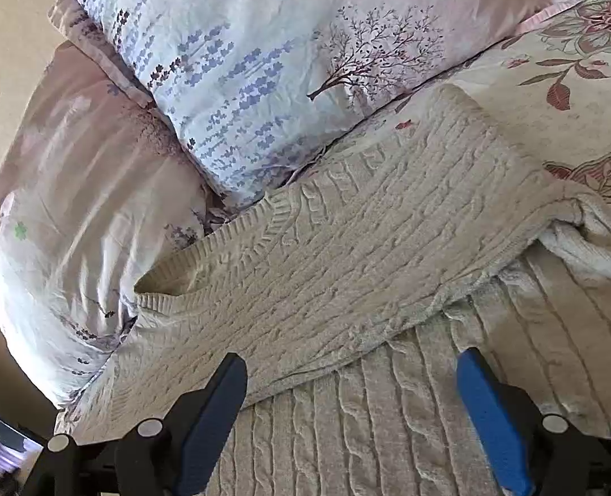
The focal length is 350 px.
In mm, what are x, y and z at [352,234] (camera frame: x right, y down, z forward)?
(28, -9, 211)

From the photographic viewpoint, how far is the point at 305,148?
0.328 meters

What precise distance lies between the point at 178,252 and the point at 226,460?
23.7 cm

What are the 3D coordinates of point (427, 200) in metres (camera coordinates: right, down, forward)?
(0.064, -0.026, 0.174)

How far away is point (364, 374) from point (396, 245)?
0.221ft

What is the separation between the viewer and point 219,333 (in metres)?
0.250

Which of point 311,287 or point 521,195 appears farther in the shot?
point 311,287

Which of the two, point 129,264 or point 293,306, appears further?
point 129,264

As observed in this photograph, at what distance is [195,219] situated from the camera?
35.6cm

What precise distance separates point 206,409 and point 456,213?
0.131 metres

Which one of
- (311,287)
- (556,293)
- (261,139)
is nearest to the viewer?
(556,293)

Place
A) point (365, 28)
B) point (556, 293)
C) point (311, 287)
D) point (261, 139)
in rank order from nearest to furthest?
point (556, 293)
point (311, 287)
point (365, 28)
point (261, 139)

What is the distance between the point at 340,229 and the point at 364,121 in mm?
160

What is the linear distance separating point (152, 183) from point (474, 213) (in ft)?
1.051

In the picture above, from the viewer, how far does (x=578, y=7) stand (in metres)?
0.215

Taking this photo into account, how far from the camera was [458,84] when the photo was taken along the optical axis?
0.261m

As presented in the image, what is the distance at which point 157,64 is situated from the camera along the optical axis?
0.297 m

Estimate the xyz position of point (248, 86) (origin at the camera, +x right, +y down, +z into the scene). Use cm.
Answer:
(-5.6, -14.7, 29.4)

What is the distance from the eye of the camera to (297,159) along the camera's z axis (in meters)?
0.336

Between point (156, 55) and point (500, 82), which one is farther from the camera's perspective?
point (156, 55)

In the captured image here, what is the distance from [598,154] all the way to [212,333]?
28.0cm

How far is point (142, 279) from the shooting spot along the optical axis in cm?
34.5

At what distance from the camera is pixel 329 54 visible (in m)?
0.276
